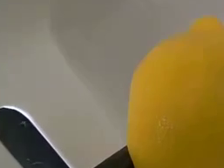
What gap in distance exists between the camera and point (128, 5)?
0.459ft

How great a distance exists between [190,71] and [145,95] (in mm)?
15

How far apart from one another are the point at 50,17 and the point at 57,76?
2.9 centimetres

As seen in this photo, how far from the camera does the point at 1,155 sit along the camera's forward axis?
17.5 centimetres

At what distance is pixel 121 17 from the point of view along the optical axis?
142 millimetres

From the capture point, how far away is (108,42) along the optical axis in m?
0.146

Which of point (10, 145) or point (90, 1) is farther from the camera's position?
point (10, 145)

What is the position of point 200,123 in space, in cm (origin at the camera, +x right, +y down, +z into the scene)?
(2.4, 1.1, 7.4)

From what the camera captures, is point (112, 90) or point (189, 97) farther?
point (112, 90)

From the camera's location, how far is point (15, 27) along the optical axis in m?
0.155

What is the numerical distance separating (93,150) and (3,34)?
0.075 m

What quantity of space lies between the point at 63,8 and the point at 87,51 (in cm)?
2.3

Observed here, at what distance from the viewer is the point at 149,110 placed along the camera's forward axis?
0.081 m

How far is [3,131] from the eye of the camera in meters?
0.171

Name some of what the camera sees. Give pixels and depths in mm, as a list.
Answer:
- glossy yellow oval lemon (205, 127): 74 mm

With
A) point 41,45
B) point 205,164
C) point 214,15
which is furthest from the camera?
point 41,45

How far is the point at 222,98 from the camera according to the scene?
0.242 ft

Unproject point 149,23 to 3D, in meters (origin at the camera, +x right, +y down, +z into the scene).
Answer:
(0.019, -0.029, 0.140)
